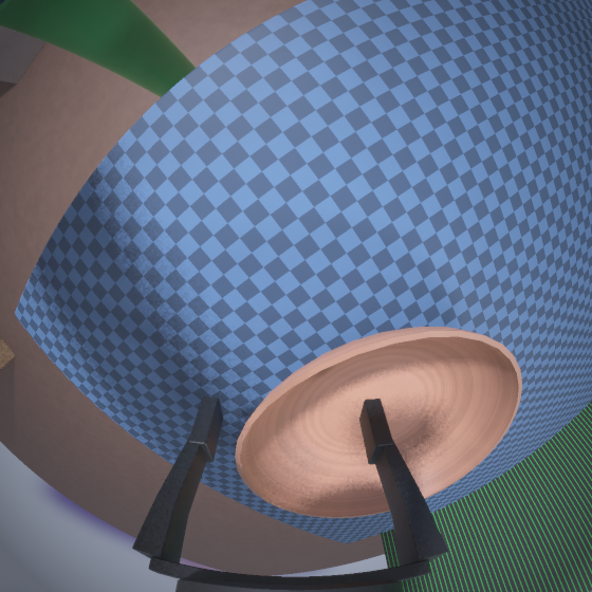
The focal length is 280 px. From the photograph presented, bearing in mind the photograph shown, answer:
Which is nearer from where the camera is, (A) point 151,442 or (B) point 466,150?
(B) point 466,150

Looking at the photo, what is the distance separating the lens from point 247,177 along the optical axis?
124 mm

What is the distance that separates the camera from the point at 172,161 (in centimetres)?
11.8

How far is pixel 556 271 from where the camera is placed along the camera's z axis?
14.7cm

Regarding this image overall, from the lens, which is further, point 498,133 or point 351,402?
point 351,402

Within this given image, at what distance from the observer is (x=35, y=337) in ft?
0.517

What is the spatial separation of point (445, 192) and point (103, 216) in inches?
7.36

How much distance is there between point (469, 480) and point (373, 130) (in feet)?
1.309

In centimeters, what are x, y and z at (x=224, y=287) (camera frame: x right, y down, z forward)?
(-3.8, -0.5, 14.6)

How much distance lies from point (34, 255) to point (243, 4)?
145.1 centimetres

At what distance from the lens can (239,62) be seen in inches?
3.92

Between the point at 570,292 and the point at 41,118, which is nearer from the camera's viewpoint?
the point at 570,292

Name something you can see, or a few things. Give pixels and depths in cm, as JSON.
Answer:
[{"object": "bowl", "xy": [422, 405], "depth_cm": 18.3}]

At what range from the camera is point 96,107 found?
736 millimetres

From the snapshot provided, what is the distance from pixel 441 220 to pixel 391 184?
0.114ft

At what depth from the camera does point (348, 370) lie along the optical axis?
16.4 cm

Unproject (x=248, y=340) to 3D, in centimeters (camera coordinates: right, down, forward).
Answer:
(-2.7, 2.6, 15.9)

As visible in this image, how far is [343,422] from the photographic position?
185 mm
